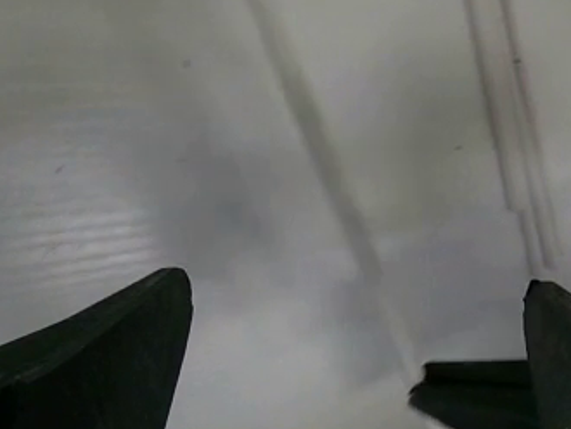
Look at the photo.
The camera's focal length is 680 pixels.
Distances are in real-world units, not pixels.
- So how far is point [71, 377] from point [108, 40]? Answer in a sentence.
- The segment joining point [71, 377] and point [108, 40] has a length of 4.9 inches.
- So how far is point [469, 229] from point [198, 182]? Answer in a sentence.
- The segment joining point [469, 229] and point [198, 182] has a length of 6.6 inches.
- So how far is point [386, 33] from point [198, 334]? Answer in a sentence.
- The segment joining point [386, 33] and point [198, 334] has a length of 5.4 inches.
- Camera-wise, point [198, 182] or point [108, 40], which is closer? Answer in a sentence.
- When point [198, 182] and point [108, 40] are compared by distance to the camera, the closer is point [108, 40].
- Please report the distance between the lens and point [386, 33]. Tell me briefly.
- The distance between the lens and point [386, 33] is 10.5 inches.
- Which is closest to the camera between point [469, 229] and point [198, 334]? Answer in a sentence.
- Looking at point [469, 229] and point [198, 334], the camera sits closer to point [198, 334].
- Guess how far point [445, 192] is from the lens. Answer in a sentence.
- As far as I can tell, point [445, 192] is 12.7 inches from the camera.
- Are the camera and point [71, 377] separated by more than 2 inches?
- yep
